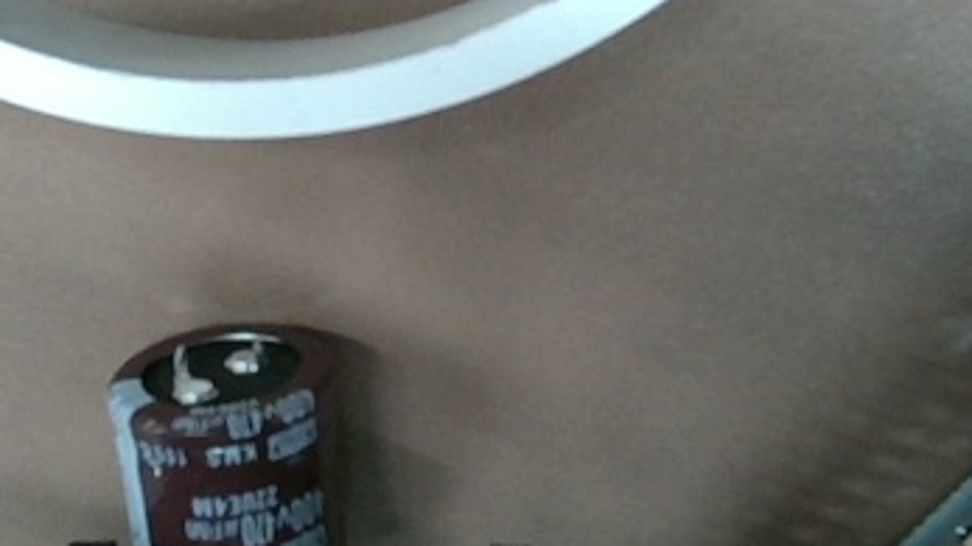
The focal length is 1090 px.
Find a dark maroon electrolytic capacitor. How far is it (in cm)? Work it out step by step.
Position in the image: (239, 519)
Endpoints: (129, 530), (339, 512)
Span in pixels = √((339 − 129)² + (530 − 512)²) = 211 px
Real span ≈ 2.8 cm
Distance = focal length × real span / span in pixels = 1090 × 2.8 / 211 = 14.5 cm
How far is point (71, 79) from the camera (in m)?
0.124
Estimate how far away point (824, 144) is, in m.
0.146
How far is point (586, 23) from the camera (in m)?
0.119
